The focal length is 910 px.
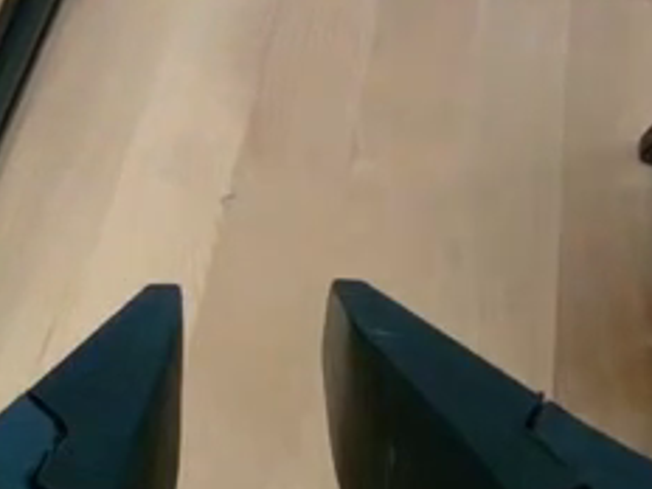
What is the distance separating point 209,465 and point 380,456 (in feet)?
0.83

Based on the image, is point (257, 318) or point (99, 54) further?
point (99, 54)

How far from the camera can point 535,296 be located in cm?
39.6

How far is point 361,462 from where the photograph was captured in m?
0.10

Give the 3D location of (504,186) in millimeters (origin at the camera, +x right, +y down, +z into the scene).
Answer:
(76, -26, 418)

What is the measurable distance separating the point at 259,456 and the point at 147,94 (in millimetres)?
166

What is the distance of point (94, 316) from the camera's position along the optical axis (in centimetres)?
35.0

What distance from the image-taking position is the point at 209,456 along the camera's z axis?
336 millimetres

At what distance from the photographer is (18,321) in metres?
0.34

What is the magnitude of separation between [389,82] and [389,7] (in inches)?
1.87

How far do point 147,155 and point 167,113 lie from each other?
0.079ft

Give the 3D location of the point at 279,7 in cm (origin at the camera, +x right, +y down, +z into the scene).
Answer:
(-2.3, -11.6, 43.9)

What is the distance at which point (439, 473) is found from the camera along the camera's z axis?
0.08 metres

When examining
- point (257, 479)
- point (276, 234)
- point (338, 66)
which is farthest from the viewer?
point (338, 66)

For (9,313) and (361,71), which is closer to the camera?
(9,313)

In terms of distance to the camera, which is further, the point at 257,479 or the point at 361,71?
the point at 361,71

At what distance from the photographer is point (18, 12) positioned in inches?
15.51

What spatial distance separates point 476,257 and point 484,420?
1.074ft

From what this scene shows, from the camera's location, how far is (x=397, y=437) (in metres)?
0.09

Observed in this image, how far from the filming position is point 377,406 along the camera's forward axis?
9.3 cm

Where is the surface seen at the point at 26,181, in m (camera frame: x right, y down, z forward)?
(-0.126, -0.026, 0.368)

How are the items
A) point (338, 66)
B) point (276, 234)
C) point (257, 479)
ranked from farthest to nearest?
point (338, 66) > point (276, 234) > point (257, 479)

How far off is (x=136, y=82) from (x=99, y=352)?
33.6cm
